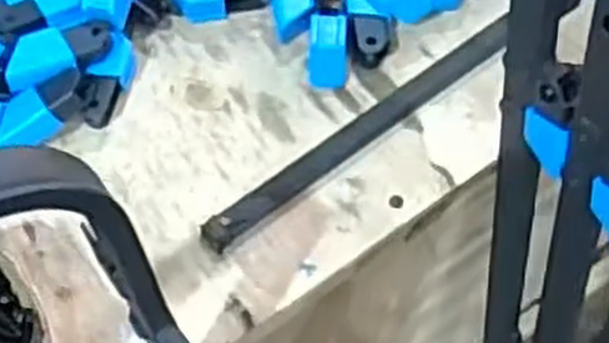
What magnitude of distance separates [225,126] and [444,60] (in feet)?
0.604

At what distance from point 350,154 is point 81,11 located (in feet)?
0.772

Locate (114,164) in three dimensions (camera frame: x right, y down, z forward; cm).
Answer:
(-14.7, -0.6, 75.6)

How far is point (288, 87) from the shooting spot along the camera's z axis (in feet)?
2.608

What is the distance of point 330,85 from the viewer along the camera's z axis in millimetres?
781

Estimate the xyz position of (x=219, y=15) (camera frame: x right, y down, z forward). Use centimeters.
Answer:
(-7.2, -13.2, 82.5)

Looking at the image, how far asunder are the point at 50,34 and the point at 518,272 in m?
0.436

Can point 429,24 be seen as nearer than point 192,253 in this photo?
No

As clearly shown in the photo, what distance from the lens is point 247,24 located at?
0.825 metres

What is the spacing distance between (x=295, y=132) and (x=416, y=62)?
4.68 inches

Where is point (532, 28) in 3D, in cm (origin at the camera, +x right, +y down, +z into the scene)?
(14.2, -9.0, 62.8)

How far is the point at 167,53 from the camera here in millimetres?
811

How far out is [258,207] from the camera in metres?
0.727

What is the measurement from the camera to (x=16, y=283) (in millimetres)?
681

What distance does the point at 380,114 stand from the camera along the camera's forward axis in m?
0.780

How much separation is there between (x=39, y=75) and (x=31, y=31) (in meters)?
0.039

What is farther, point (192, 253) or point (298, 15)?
point (298, 15)

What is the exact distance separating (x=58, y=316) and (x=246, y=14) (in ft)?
0.978

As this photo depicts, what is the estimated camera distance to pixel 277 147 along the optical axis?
0.766 metres

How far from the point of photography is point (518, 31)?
25.25 inches
